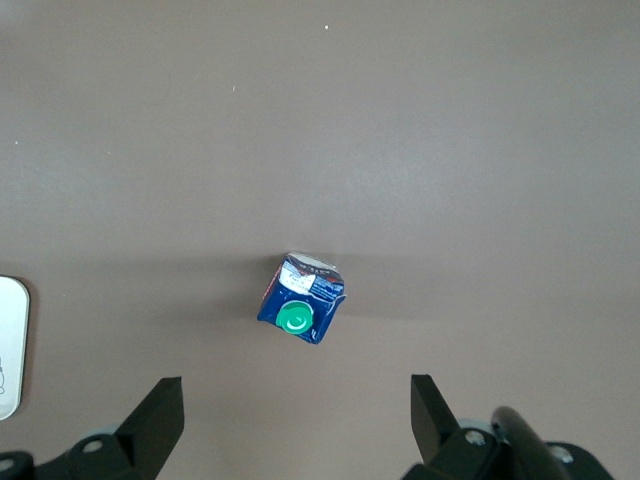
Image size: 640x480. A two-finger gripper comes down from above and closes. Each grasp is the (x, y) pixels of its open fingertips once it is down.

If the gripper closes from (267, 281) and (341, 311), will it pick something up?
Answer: Yes

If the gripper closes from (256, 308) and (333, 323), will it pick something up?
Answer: Yes

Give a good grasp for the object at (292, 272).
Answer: [[266, 285], [339, 316]]

